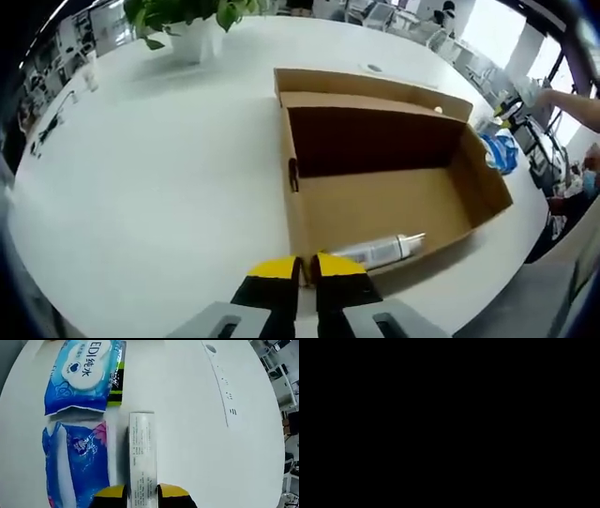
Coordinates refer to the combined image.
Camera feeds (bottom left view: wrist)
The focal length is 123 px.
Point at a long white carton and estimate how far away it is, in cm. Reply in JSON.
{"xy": [143, 462], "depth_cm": 11.9}
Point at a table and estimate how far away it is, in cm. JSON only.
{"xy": [199, 433], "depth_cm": 20.5}
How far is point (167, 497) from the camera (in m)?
0.082
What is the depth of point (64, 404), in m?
0.140
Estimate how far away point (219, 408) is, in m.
0.227
